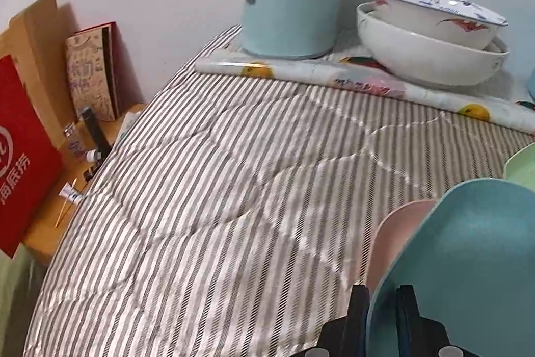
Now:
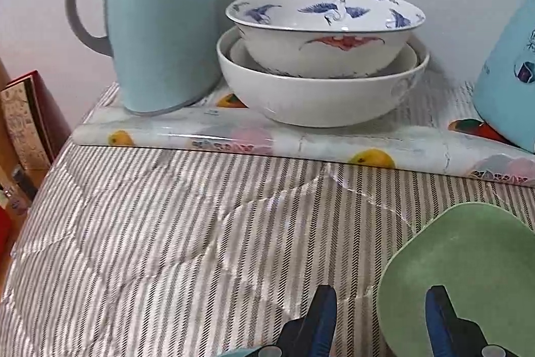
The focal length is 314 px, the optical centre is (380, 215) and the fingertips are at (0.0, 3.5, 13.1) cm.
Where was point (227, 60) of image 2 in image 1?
[372, 20]
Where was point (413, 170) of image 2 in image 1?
[500, 124]
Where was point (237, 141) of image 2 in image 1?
[375, 83]
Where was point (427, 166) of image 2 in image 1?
[510, 122]
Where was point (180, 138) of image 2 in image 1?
[323, 74]
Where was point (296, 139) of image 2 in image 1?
[421, 89]
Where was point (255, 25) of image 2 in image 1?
out of view
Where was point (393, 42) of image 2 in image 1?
[490, 34]
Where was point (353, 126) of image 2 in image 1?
[457, 88]
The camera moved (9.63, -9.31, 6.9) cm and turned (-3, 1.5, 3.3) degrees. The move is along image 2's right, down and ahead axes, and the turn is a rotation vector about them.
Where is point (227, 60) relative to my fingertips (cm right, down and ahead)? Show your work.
Match in image 1: (372, 20)
Lens distortion: too large to triangulate
Depth by eye ≈ 19.7 cm
Right of the camera ≈ -11.7 cm
Down from the camera ≈ -11.7 cm
Offset = (right, down, depth) - fingertips = (-11.7, -11.7, 19.7) - (0.0, 3.5, 13.1) = (-11.7, -15.2, 6.6) cm
Is that point where the fingertips would close? no
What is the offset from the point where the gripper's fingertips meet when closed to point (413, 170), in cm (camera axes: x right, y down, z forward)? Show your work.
Match in image 1: (500, 124)
Lens distortion: too large to triangulate
Depth by eye ≈ 26.6 cm
Right of the camera = (x - centre x) × depth / focal length = (413 - 380) × 26.6 / 314 = 2.8 cm
Down from the camera = (y - centre y) × depth / focal length = (170 - 215) × 26.6 / 314 = -3.8 cm
Offset = (right, down, depth) - fingertips = (2.8, -3.8, 26.6) - (0.0, 3.5, 13.1) = (2.8, -7.3, 13.5) cm
Is that point where the fingertips would close? no
